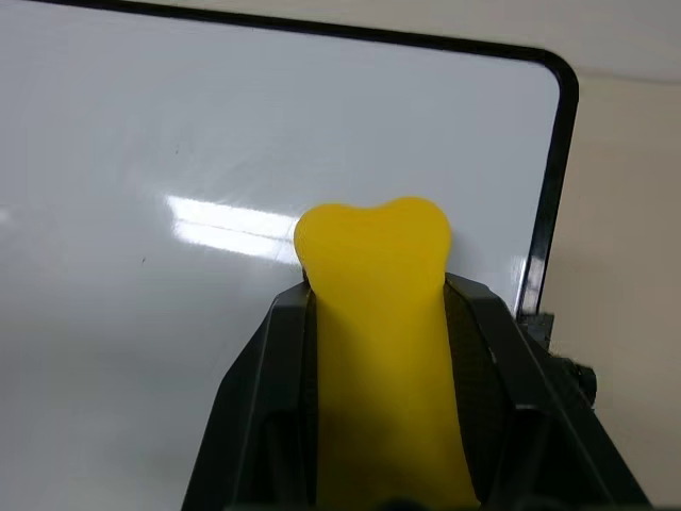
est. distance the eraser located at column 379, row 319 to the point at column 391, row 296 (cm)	0.6
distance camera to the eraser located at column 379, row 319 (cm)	8.8
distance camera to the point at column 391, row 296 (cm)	9.0
